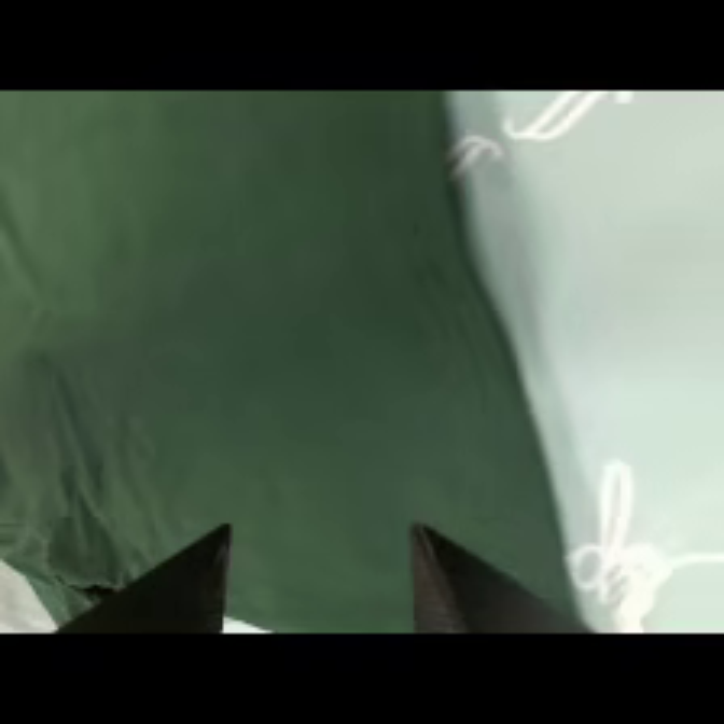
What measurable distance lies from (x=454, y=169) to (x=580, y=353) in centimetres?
6.2

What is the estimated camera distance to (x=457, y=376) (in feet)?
0.76

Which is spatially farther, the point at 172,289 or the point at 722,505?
the point at 172,289

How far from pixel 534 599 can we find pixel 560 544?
0.282 feet

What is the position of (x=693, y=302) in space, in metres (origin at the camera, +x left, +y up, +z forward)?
(-0.089, 0.024, 0.175)

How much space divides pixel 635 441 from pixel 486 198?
7.7cm

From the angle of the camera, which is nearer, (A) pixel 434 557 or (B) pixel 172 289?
(A) pixel 434 557

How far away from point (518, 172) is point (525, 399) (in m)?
0.06

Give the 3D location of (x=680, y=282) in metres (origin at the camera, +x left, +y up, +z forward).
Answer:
(-0.086, 0.028, 0.175)

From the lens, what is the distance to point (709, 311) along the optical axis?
172mm

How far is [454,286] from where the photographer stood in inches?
8.77

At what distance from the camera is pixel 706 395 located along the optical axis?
18.0cm

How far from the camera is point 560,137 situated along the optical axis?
183mm

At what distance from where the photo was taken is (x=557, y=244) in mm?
194

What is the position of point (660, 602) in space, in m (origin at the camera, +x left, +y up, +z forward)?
(-0.097, -0.056, 0.208)

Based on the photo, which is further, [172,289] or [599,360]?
[172,289]

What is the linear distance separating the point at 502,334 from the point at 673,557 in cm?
7.6

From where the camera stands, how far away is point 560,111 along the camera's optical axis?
0.18m

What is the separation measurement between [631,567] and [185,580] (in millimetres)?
130

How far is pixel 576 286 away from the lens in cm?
19.4

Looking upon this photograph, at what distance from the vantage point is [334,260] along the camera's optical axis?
0.800ft
